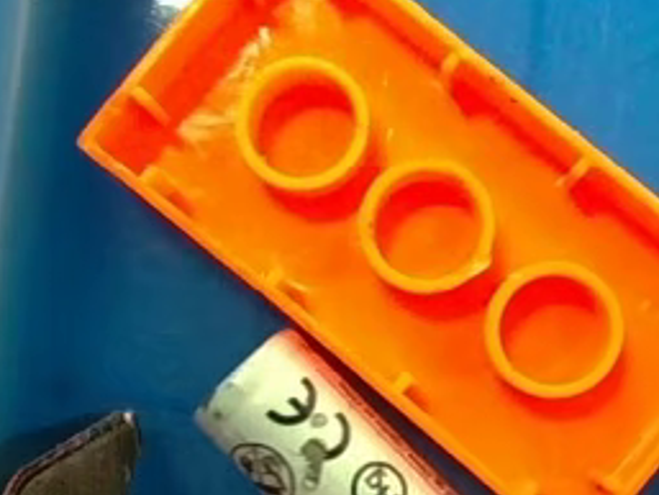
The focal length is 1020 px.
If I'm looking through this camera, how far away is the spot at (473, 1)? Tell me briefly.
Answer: The depth at the spot at (473, 1) is 4.6 inches.
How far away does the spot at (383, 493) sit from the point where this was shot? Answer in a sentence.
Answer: Measured from the camera, the spot at (383, 493) is 3.9 inches away.
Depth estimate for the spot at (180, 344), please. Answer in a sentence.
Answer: From the viewpoint of this photo, the spot at (180, 344) is 4.4 inches away.
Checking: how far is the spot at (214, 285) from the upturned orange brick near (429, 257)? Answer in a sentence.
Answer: The upturned orange brick near (429, 257) lies at a distance from the spot at (214, 285) of about 1.0 inches.
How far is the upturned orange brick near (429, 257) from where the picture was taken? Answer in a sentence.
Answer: By my estimate, the upturned orange brick near (429, 257) is 4.1 inches from the camera.
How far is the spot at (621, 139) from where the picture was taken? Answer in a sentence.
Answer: The image puts the spot at (621, 139) at a depth of 4.5 inches.
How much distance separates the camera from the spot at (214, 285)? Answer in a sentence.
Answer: The camera sees the spot at (214, 285) at a depth of 4.4 inches.
